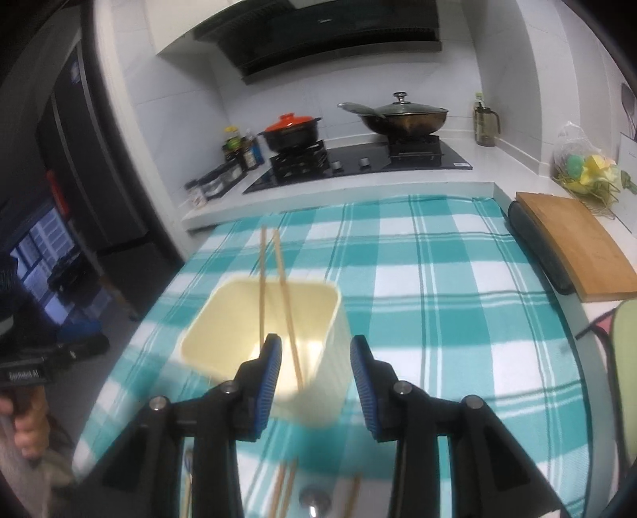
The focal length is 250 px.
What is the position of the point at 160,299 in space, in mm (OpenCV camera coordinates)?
(-398, 63, 541)

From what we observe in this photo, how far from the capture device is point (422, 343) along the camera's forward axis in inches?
11.72

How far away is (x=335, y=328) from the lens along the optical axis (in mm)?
218

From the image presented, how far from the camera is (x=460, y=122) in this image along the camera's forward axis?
0.81m

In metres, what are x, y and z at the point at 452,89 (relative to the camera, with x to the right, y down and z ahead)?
(0.609, -0.822, 0.714)

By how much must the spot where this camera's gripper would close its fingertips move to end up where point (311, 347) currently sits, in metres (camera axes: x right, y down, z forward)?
(-0.005, 0.064, 0.205)

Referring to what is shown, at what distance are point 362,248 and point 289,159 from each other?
0.56 metres

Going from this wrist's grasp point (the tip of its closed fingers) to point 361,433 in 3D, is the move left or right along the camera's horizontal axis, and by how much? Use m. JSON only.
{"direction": "right", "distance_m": 0.052}

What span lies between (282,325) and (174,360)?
0.785 feet

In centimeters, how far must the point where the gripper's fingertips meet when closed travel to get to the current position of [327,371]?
8.9

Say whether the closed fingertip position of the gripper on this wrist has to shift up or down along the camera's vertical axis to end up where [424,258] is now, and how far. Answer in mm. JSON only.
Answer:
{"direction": "up", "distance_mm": 68}

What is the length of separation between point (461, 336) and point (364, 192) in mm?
444

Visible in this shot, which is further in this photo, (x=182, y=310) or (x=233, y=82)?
(x=233, y=82)

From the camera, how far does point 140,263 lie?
98.8 cm

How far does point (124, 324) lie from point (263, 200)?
2202 mm

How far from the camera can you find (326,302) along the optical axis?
264 millimetres

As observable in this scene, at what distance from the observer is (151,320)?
0.48 metres

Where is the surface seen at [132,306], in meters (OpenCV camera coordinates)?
(-1.345, 0.227, 1.434)

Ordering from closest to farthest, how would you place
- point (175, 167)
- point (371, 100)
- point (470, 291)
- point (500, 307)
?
point (500, 307), point (470, 291), point (175, 167), point (371, 100)

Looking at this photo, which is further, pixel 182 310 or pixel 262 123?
pixel 262 123

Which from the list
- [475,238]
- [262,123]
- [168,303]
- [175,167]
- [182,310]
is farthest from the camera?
[262,123]

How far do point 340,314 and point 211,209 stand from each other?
2.377 feet

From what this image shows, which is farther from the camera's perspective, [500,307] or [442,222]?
[442,222]

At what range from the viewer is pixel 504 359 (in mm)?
234

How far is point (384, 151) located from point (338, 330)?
0.81 m

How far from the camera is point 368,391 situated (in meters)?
0.08

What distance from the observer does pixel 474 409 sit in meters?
0.06
